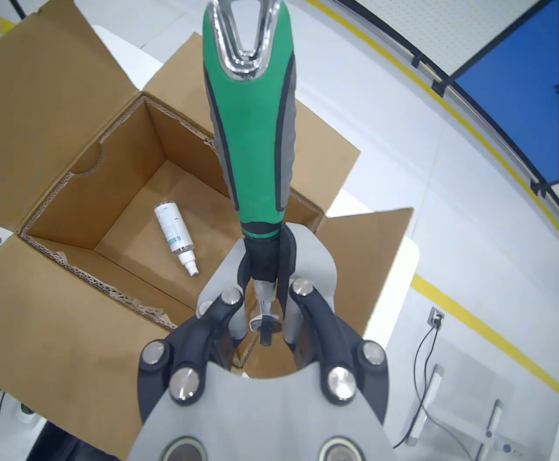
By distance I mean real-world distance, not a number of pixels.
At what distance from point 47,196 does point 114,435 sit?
0.847ft

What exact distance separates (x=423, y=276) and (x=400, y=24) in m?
1.950

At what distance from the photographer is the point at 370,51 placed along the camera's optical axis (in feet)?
5.222

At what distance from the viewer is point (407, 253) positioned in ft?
1.736

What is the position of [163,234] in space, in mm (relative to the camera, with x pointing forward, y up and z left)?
(388, -1, 207)

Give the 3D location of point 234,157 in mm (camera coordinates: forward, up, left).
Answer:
(73, 26, 14)

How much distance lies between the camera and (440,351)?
1219 mm

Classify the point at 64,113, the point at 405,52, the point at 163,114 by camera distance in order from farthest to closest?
the point at 405,52
the point at 163,114
the point at 64,113

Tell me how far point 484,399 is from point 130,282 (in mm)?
2100

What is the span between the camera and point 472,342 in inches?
51.40

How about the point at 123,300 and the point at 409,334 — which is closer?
the point at 123,300

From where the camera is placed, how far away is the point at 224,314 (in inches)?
3.13

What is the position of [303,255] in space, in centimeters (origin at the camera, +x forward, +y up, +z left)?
(9.9, -1.1, -1.3)

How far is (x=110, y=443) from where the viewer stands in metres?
0.183

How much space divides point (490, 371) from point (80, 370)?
2.146m

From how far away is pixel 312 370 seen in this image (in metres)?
0.062

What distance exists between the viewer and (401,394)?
3.559 ft

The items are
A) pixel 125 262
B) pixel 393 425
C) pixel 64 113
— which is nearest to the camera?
pixel 64 113

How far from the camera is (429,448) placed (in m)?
1.056

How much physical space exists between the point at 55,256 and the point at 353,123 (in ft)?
5.307

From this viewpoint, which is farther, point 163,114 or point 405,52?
point 405,52

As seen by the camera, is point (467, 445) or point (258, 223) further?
point (467, 445)

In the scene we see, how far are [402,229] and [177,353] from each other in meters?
0.199
